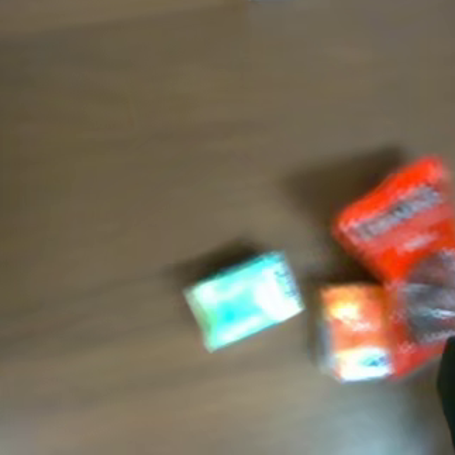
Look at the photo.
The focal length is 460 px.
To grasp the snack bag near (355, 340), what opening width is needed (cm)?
About 5.1 centimeters.
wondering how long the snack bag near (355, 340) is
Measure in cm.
About 7.7 centimeters.
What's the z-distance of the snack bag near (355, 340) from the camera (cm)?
About 37.6 centimeters.
